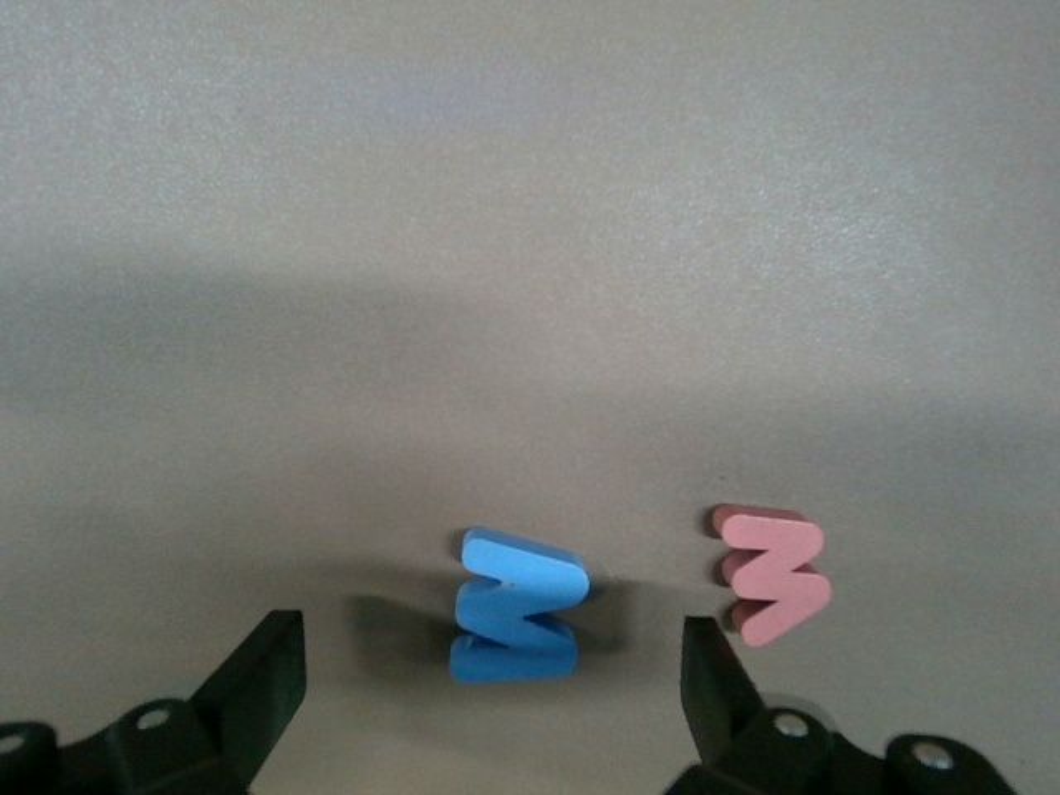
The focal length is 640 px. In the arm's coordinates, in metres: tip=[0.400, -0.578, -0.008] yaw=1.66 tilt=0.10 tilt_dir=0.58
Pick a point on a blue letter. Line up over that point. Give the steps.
Blue letter: at (517, 605)
Going straight down, the gripper lands at: (494, 647)
Error right in the image: about 0.006 m
Error up in the image: about 0.015 m
Image right, in the arm's axes = (cos(yaw), sin(yaw)) = (cos(1.66), sin(1.66)) = (-0.089, 0.996)
Image up, in the arm's axes = (-sin(yaw), cos(yaw)) = (-0.996, -0.089)
Move = error right * image right + error up * image up = 0.006 * (-0.089, 0.996) + 0.015 * (-0.996, -0.089) = (-0.015, 0.005) m
Target = tip + move = (0.400, -0.578) + (-0.015, 0.005) = (0.385, -0.573) m
Length of the move = sqrt((-0.015)^2 + 0.005^2) = 0.016 m
Lined up to begin with (within 0.02 m)? 0.016 < 0.02, so yes
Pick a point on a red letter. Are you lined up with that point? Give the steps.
Red letter: at (774, 575)
Going straight down, the gripper lands at: (494, 647)
Error right in the image: about 0.069 m
Error up in the image: about 0.021 m
Image right, in the arm's axes = (cos(yaw), sin(yaw)) = (cos(1.66), sin(1.66)) = (-0.089, 0.996)
Image up, in the arm's axes = (-sin(yaw), cos(yaw)) = (-0.996, -0.089)
Move = error right * image right + error up * image up = 0.069 * (-0.089, 0.996) + 0.021 * (-0.996, -0.089) = (-0.027, 0.067) m
Target = tip + move = (0.400, -0.578) + (-0.027, 0.067) = (0.373, -0.511) m
Length of the move = sqrt((-0.027)^2 + 0.067^2) = 0.072 m
Lined up (within 0.02 m)? 0.072 >= 0.02, so no
